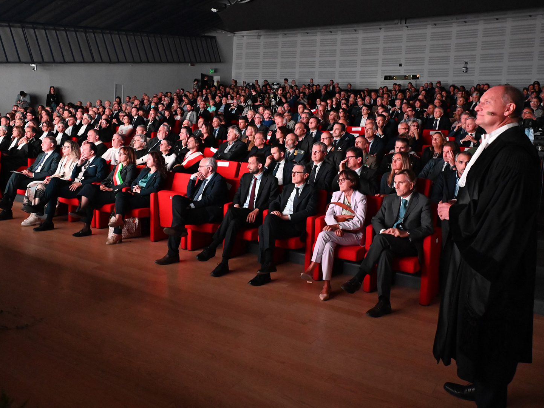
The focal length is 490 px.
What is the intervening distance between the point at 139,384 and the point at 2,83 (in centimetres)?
1500

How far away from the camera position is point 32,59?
14.9m

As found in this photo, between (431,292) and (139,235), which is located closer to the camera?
(431,292)

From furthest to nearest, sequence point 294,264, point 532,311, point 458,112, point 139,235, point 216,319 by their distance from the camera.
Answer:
point 458,112 > point 139,235 > point 294,264 > point 216,319 > point 532,311

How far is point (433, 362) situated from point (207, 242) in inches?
115

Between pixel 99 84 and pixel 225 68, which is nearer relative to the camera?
pixel 99 84

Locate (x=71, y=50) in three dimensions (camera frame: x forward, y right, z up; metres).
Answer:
(15.89, -6.63, 5.08)

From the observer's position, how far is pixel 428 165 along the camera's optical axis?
17.1 ft

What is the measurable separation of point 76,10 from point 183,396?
15.6 m

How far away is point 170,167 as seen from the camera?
19.9 feet

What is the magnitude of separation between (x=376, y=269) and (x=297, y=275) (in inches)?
28.1

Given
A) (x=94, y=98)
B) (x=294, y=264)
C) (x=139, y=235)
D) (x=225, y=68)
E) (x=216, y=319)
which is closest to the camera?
(x=216, y=319)

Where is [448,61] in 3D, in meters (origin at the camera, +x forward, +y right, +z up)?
(15.08, 5.37, 4.34)

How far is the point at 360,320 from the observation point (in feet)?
10.9

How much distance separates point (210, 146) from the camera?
782cm

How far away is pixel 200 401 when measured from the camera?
2.23 meters

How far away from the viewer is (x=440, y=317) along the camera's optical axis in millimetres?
2238

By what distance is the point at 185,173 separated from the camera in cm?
539

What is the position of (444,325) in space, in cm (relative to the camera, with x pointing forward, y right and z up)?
(221, 77, -54)

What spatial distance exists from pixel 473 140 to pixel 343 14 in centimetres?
1080

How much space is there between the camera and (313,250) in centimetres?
407

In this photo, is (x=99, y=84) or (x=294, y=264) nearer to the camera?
(x=294, y=264)

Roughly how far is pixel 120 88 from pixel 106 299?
1559 cm
